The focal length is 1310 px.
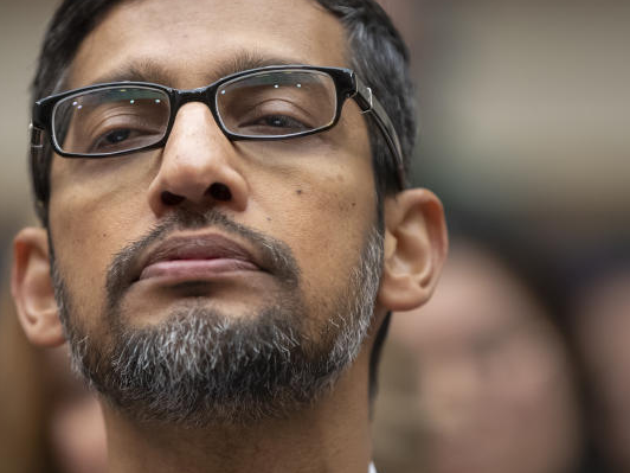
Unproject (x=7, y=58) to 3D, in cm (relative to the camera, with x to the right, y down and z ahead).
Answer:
(-199, -115, 839)

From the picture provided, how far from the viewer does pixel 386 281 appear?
3127mm

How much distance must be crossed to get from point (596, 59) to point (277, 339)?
6.65m

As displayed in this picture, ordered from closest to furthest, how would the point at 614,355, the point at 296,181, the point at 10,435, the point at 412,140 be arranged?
the point at 296,181, the point at 412,140, the point at 10,435, the point at 614,355

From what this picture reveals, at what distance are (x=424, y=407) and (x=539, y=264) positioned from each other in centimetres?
99

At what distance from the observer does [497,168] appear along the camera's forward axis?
774cm

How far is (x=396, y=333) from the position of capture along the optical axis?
4.15 meters

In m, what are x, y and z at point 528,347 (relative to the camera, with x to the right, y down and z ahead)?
(0.72, 0.37, 4.43)

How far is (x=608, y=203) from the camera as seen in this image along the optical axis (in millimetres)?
8679

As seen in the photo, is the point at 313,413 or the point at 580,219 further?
the point at 580,219

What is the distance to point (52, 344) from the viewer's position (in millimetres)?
3129

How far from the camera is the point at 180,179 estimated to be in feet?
8.77

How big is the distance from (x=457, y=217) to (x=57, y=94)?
206 cm

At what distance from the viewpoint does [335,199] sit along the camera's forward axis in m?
2.85

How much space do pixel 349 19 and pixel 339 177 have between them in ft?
1.55

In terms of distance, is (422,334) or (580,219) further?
(580,219)

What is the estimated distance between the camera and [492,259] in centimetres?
459

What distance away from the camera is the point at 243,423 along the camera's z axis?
2.76 meters

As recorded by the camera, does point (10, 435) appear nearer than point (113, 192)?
No

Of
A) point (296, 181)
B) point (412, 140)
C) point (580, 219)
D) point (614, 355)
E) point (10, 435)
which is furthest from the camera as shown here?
point (580, 219)

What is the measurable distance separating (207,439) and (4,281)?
1.67 metres

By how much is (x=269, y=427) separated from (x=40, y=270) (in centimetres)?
79

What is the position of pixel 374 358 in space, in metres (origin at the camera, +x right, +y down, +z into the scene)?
(0.15, 0.31, 3.29)
